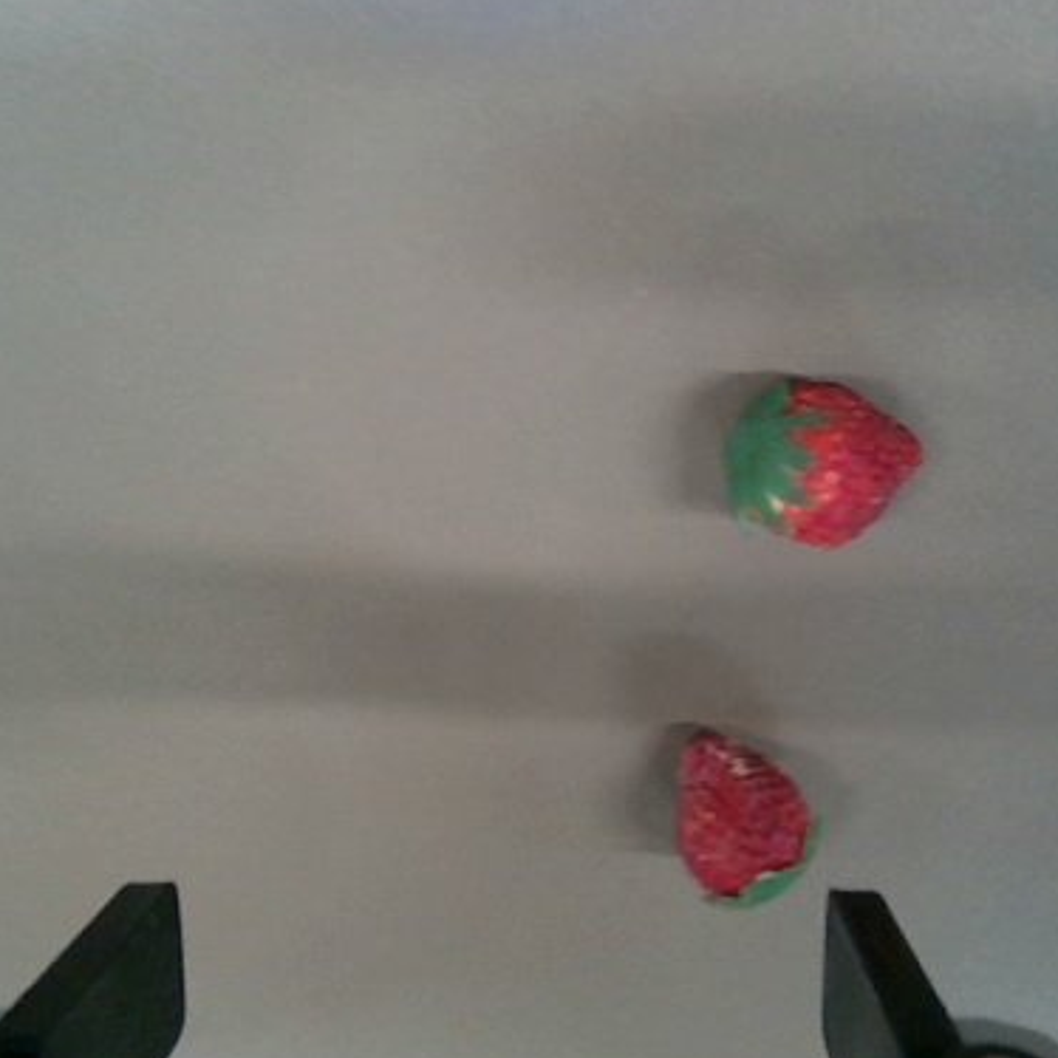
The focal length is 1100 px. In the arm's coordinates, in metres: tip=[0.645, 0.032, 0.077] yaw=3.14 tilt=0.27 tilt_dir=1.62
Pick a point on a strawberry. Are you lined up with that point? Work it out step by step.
Strawberry: at (816, 459)
Spot straight below the gripper: (527, 653)
Offset right in the image: about 0.053 m
Offset up in the image: about 0.053 m
Image right, in the arm's axes = (cos(yaw), sin(yaw)) = (cos(3.14), sin(3.14)) = (-1.000, 0.002)
Image up, in the arm's axes = (-sin(yaw), cos(yaw)) = (-0.002, -1.000)
Move = offset right * image right + offset up * image up = 0.053 * (-1.000, 0.002) + 0.053 * (-0.002, -1.000) = (-0.053, -0.053) m
Goal = tip + move = (0.645, 0.032) + (-0.053, -0.053) = (0.592, -0.021) m
Distance to move = sqrt((-0.053)^2 + (-0.053)^2) = 0.075 m
Lined up (within 0.02 m)? 0.075 >= 0.02, so no
